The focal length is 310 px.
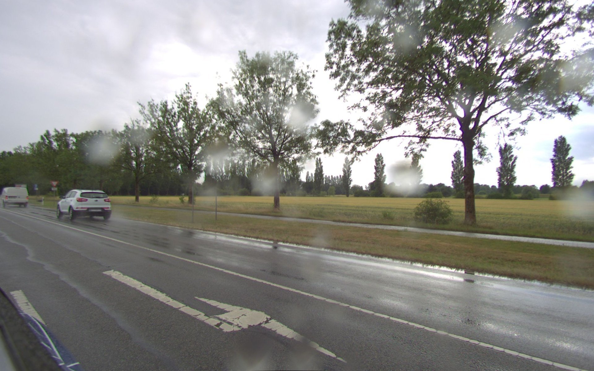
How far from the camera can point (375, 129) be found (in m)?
16.7

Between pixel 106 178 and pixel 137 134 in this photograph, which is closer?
pixel 137 134

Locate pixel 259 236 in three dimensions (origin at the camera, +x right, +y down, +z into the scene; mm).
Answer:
(-1153, 1772, 10905)

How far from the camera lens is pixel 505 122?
1640 centimetres

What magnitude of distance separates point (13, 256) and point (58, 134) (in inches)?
2568

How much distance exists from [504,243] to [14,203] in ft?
128

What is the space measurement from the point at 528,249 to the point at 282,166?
15.8m

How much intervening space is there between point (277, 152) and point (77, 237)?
1559 cm

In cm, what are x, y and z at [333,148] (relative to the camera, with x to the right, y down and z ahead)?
(254, -217, 1926)

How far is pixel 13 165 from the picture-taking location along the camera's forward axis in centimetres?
7466

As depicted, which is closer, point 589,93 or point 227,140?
point 589,93

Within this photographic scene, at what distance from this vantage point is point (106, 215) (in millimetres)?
15587

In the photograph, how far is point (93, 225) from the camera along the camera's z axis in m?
14.3

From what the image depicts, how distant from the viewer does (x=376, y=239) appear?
10.6 meters

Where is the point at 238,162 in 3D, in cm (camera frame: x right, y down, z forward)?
(-422, -169, 2436)

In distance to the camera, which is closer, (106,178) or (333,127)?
(333,127)

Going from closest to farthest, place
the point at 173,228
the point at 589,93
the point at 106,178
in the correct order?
1. the point at 589,93
2. the point at 173,228
3. the point at 106,178

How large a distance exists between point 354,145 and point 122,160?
1173 inches

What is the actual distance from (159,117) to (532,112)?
3023 cm

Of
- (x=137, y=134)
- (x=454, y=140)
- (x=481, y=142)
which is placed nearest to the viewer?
(x=454, y=140)

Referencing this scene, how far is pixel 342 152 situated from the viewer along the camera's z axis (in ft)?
60.8

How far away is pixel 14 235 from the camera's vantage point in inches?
412

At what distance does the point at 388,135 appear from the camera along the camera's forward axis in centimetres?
1674
